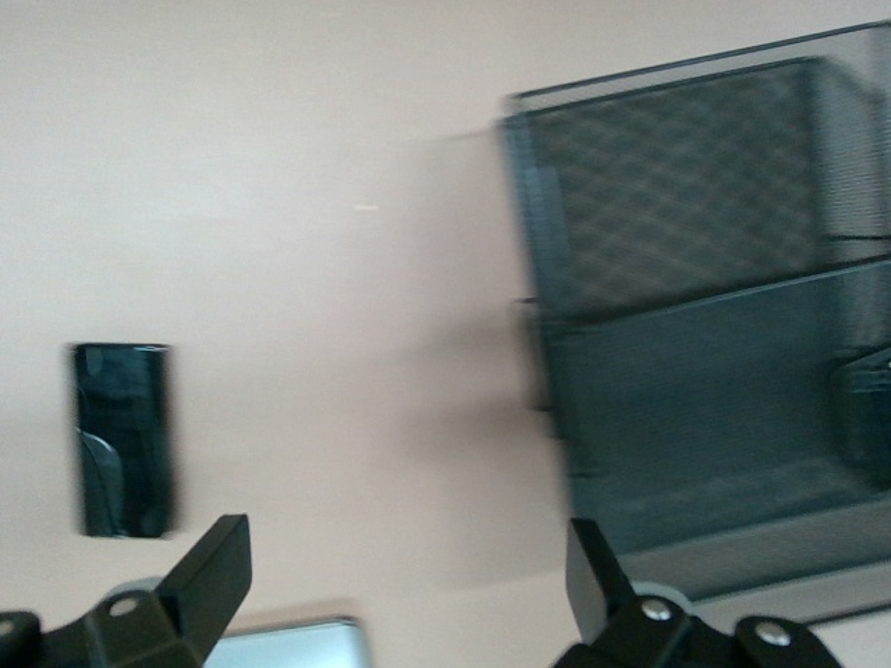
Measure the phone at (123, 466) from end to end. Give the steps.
True size ~ 15.6 cm
Edges: (120, 343), (125, 535)
Apparent size = sqrt((125 - 120)**2 + (535 - 343)**2) = 192 px
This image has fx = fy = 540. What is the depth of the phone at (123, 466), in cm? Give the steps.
Depth = focal length * true size / apparent size = 540 * 15.6 / 192 = 43.9 cm
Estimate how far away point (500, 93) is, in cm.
39.4
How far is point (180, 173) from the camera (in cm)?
39.4
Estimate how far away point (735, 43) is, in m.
0.394
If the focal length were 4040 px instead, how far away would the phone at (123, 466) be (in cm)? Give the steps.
Depth = focal length * true size / apparent size = 4040 * 15.6 / 192 = 328.2 cm
